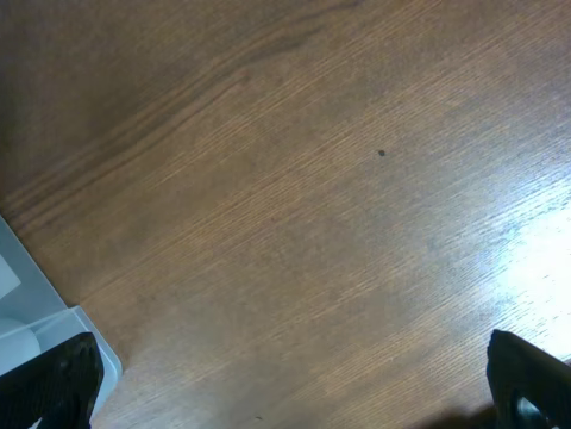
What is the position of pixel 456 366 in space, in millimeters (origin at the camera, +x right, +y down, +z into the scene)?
(133, 118, 298)

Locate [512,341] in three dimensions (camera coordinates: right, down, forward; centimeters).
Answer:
(5.1, 2.8, 8.6)

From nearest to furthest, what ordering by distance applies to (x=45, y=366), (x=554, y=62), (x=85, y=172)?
1. (x=45, y=366)
2. (x=554, y=62)
3. (x=85, y=172)

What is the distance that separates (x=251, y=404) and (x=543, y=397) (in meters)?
0.282

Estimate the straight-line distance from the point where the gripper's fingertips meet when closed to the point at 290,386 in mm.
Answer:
241

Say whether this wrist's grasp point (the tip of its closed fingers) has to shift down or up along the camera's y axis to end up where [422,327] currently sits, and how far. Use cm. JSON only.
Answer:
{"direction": "down", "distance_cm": 5.2}

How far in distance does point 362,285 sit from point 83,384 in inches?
9.22

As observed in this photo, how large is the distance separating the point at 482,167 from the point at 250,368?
0.775 feet

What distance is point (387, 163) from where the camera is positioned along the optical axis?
28.4cm

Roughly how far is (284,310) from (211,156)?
0.434 feet

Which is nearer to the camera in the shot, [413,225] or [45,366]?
[45,366]

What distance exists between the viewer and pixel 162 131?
29.6cm

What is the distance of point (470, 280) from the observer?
11.38 inches

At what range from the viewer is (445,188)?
0.928ft

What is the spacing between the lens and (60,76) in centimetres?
29.8

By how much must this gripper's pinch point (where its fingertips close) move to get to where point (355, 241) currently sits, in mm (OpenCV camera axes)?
(53, -14, 198)

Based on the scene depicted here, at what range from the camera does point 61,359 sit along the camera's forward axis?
0.080 m

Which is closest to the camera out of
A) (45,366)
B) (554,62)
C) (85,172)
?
(45,366)

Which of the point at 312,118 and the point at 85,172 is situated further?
the point at 85,172

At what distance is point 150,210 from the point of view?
0.998 ft

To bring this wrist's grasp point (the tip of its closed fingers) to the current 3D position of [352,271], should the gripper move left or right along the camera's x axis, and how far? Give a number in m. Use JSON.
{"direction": "right", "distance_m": 0.052}

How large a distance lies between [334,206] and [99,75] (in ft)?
0.677

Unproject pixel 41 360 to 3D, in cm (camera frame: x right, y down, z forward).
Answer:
(-4.9, 2.9, 7.6)

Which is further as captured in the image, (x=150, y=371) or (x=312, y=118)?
(x=150, y=371)

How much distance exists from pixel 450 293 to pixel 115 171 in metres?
0.275

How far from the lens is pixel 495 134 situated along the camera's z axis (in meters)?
0.275

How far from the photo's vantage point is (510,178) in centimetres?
27.8
